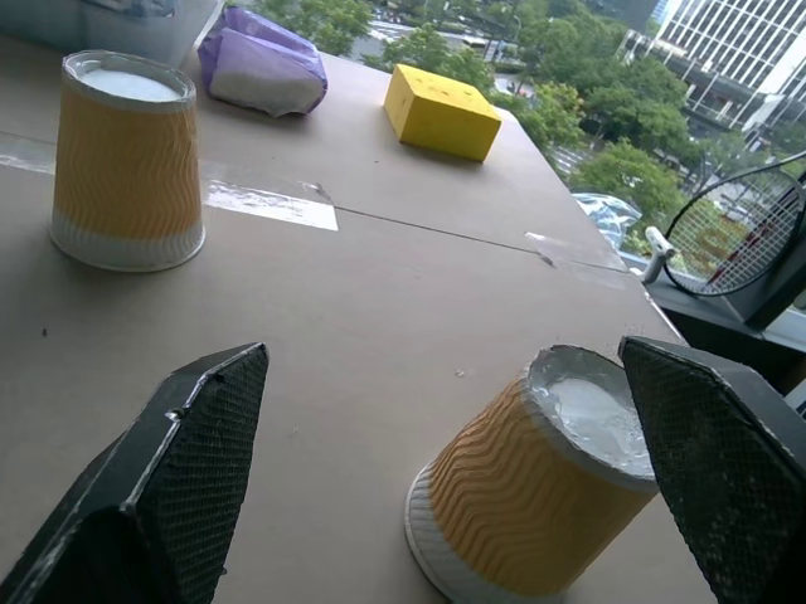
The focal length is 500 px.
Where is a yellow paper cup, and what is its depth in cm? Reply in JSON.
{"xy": [534, 478], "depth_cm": 15.2}
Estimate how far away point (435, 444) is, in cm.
22.5
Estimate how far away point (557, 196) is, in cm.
52.0
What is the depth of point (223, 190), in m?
0.332
